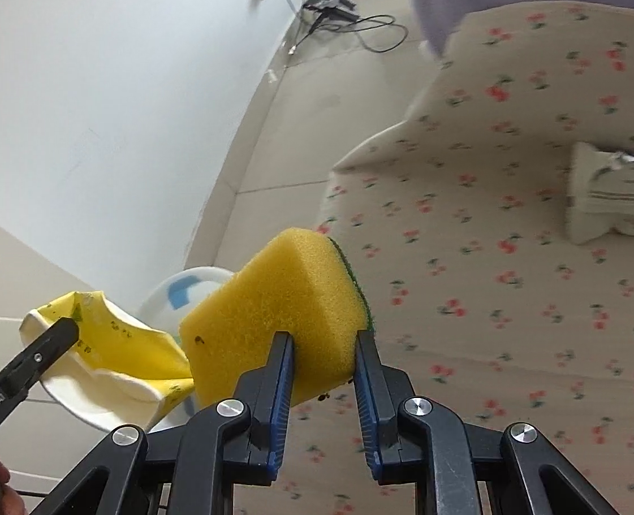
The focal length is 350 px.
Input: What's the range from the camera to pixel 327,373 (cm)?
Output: Approximately 11.1 cm.
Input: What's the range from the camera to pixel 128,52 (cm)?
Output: Approximately 52.4 cm.
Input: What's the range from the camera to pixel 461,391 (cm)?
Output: Approximately 19.8 cm.
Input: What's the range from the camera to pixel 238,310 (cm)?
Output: Approximately 13.4 cm.
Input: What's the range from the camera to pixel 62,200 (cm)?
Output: Approximately 44.0 cm.
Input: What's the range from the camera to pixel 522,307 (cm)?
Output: Approximately 20.6 cm.
